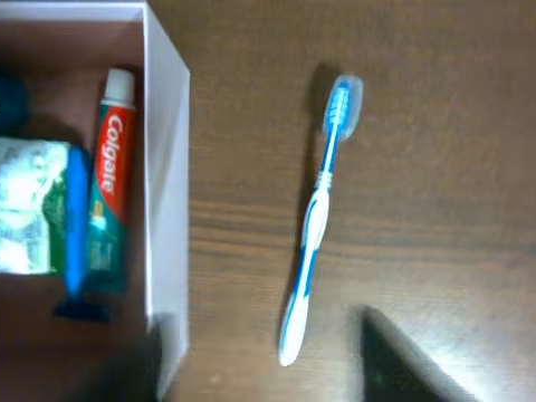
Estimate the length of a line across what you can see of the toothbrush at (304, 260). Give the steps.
Physical size ≈ 19.9 cm
Endpoints: (279, 363), (351, 75)
Size in pixels = √((351 − 279)² + (363 − 75)²) = 297 px
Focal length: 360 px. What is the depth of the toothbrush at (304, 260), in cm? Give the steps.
Distance = focal length × physical size / size in pixels = 360 × 19.9 / 297 = 24.1 cm
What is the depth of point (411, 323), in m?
0.247
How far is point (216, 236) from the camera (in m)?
0.248
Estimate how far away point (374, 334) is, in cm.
8.3
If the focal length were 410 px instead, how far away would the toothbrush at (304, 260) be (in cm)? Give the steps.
Distance = focal length × physical size / size in pixels = 410 × 19.9 / 297 = 27.5 cm
